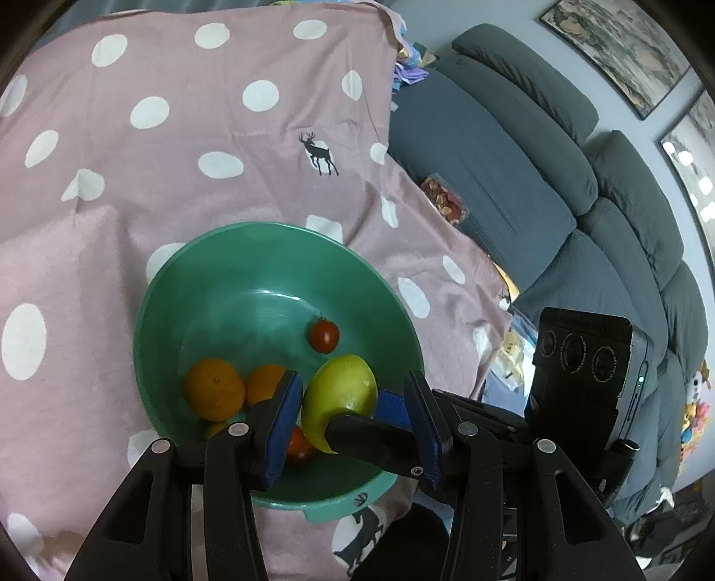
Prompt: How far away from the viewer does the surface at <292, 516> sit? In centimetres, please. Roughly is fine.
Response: 16

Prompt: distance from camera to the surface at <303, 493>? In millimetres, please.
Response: 132

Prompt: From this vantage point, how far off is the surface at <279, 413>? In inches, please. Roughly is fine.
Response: 3

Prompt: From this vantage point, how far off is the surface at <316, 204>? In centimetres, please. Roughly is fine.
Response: 39

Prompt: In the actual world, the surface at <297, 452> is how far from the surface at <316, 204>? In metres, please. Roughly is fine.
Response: 0.33

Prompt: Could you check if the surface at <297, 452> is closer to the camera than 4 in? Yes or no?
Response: no

